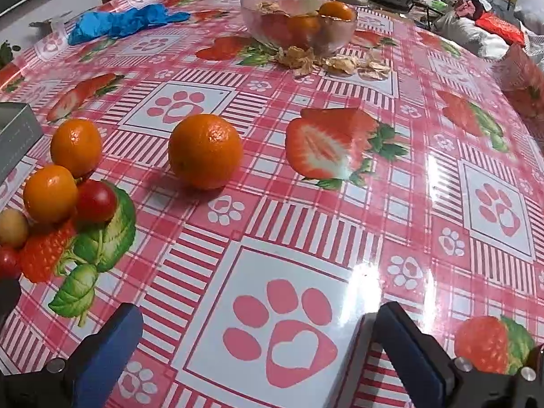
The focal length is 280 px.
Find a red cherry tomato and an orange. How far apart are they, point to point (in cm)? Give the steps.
Red cherry tomato: at (96, 205), depth ≈ 12.6 cm
Orange: at (203, 146), depth ≈ 12.1 cm
Difference across the image ≈ 6.4 cm
Depth difference = 12.6 − 12.1 = 0.5 cm
Straight-line distance = √(difference across the image² + depth difference²) = √(6.4² + 0.5²) = 6.4 cm
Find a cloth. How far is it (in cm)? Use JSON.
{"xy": [93, 24], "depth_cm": 32.4}
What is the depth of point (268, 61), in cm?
23.1
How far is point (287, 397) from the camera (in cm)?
9.4
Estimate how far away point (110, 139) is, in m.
0.17
